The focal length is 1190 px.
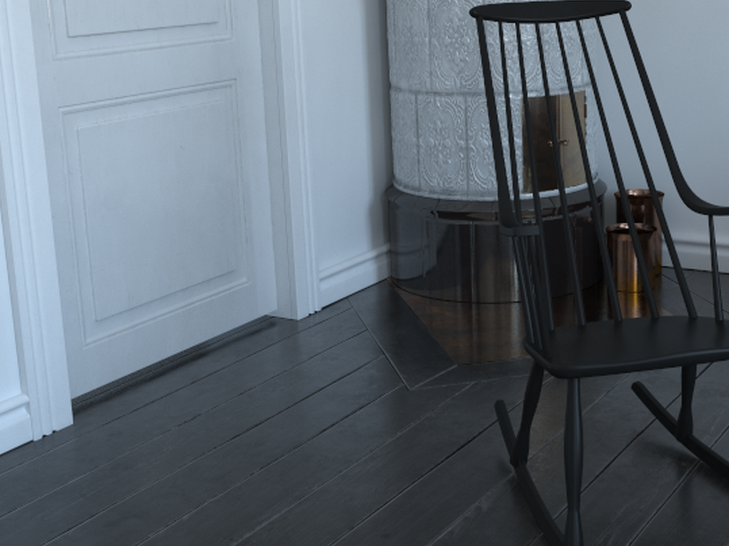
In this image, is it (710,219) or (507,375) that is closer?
(710,219)

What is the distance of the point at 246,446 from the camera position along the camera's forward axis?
2.85 meters

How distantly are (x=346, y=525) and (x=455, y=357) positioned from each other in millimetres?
1008

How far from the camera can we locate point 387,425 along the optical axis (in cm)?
293

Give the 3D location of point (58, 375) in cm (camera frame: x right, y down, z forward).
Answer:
(-74, 25, 300)

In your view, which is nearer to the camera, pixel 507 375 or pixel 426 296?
pixel 507 375

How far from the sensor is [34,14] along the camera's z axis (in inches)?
115

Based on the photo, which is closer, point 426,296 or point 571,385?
point 571,385

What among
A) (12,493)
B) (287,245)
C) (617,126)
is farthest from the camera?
(617,126)

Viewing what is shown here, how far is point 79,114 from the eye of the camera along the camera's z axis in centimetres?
307

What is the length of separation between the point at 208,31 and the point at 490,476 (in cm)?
158

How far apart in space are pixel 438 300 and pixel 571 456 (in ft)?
5.87

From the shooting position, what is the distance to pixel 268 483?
2.65 meters

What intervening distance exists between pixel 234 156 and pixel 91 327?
2.32 feet

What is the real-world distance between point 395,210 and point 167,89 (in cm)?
100

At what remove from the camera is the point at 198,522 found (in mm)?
2493

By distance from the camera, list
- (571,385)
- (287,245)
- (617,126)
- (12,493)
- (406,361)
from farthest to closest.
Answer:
(617,126) > (287,245) > (406,361) > (12,493) > (571,385)

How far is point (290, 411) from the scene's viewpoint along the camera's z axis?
3.05 meters

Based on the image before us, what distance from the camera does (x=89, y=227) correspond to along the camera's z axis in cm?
314

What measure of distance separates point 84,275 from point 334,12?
1.24m

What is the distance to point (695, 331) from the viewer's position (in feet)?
7.75

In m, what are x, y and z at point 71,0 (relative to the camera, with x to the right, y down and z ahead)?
(-0.73, -0.68, 3.00)

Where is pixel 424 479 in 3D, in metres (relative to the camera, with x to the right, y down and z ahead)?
(0.13, 0.45, 2.62)
